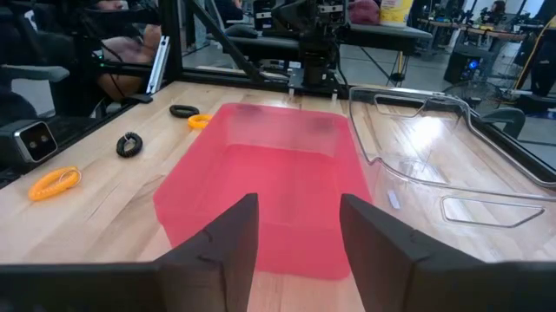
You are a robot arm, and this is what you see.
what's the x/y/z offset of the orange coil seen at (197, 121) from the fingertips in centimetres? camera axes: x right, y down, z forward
(-15.0, -8.3, 39.8)
